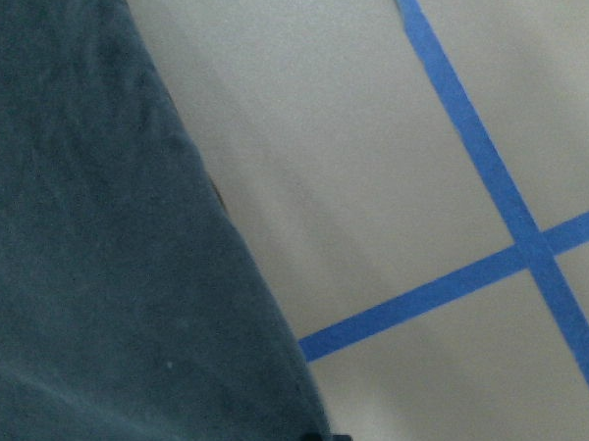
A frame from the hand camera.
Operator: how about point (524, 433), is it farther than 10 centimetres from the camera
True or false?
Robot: true
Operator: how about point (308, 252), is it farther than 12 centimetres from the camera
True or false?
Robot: true
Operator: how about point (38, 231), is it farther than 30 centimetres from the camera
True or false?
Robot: false
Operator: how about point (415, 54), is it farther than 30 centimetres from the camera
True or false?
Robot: false
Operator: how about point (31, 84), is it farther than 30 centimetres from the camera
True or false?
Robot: false
